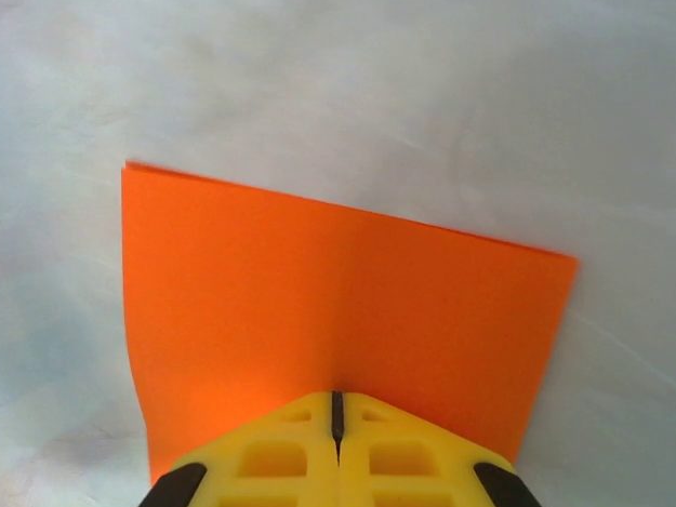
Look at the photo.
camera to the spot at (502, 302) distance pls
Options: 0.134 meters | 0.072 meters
0.072 meters
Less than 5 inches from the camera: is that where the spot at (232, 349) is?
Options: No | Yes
Yes
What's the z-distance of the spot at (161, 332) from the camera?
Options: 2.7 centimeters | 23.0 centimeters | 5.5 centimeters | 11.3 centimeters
11.3 centimeters
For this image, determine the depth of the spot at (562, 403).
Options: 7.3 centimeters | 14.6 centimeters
7.3 centimeters
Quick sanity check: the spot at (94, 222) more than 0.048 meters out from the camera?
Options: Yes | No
Yes
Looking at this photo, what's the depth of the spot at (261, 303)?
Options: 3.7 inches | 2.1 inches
3.7 inches
